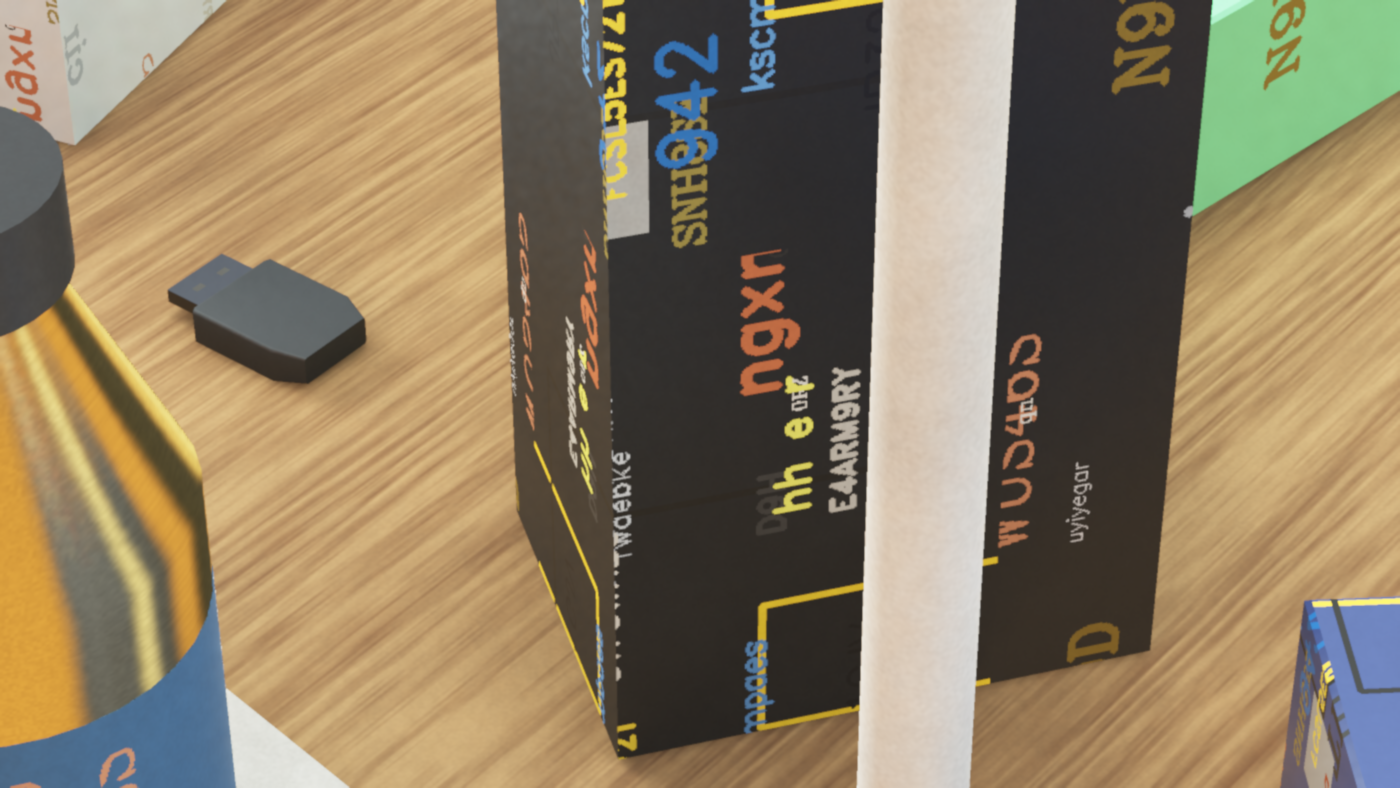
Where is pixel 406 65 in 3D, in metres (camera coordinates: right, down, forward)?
(-0.058, -0.065, 0.727)

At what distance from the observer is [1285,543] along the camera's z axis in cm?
61.1

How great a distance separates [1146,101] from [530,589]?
0.463 feet

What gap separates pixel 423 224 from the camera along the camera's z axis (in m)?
0.684

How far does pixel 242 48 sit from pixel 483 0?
0.050 metres

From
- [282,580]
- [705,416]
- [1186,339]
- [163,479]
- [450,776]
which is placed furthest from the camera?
[1186,339]

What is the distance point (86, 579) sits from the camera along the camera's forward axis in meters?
0.414

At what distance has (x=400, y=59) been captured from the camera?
0.729 meters

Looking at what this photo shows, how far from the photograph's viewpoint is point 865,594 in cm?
41.2

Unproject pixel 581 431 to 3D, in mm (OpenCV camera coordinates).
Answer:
(-18, 6, 551)

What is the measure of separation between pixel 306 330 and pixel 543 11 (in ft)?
0.452

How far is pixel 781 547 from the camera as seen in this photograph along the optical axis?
21.75 inches

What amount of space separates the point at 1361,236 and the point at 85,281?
0.233 meters

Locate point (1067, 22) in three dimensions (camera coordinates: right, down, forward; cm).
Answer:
(5.1, -5.1, 51.0)

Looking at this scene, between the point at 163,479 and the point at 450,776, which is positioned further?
the point at 450,776

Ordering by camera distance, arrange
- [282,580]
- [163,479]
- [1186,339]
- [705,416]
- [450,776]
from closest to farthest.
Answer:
1. [163,479]
2. [705,416]
3. [450,776]
4. [282,580]
5. [1186,339]

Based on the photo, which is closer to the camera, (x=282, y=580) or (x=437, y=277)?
(x=282, y=580)

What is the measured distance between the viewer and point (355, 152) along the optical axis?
0.703 m

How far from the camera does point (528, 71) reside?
0.542 m

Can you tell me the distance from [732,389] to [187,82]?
0.226 m

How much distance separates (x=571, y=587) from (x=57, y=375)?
0.181 metres

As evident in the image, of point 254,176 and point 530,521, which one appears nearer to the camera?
point 530,521

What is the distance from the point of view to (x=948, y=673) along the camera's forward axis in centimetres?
41.3
